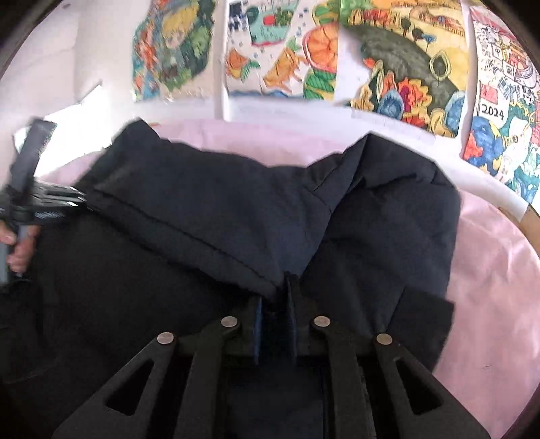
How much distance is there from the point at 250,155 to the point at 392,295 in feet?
0.80

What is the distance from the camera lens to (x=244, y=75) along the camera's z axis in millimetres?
378

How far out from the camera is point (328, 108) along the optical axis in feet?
1.16

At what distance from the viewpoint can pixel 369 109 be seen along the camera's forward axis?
1.044 ft

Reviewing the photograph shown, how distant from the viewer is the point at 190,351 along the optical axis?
0.06 meters

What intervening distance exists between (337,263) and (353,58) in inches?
15.13

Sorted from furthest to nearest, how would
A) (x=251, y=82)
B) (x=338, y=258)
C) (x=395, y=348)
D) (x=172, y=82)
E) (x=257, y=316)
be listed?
(x=172, y=82) → (x=251, y=82) → (x=338, y=258) → (x=257, y=316) → (x=395, y=348)

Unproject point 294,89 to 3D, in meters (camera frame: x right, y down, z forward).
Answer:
(0.047, -0.285, 0.357)

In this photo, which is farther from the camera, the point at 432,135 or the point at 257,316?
the point at 432,135

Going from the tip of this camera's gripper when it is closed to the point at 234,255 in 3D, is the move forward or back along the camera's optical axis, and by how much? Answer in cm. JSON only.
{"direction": "back", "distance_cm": 2.0}

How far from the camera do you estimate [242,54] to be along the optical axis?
0.35 m

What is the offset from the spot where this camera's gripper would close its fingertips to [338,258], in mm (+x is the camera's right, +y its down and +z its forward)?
(44, -16, 5)

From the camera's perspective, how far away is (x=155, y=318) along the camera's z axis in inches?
3.66

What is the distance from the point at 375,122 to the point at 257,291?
15.14 inches

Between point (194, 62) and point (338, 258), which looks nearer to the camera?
point (338, 258)

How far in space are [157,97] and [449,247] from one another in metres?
0.85

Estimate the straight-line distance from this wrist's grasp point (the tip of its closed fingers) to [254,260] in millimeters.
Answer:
29

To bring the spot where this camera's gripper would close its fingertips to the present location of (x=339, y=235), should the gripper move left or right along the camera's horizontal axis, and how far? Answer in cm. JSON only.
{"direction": "right", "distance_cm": 4.7}

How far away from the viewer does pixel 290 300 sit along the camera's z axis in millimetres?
91

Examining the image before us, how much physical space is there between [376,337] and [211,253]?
0.09 m

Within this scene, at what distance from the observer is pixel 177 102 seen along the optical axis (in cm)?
52.2

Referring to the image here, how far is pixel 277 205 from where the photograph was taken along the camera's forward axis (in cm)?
13.1

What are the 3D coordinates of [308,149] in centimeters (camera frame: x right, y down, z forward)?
(5.9, -12.9, 31.7)

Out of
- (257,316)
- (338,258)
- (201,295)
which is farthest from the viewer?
(338,258)

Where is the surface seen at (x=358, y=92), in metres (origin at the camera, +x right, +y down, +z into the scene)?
(0.166, -0.258, 0.308)

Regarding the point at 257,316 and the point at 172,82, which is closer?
the point at 257,316

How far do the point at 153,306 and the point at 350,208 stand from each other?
15.0 centimetres
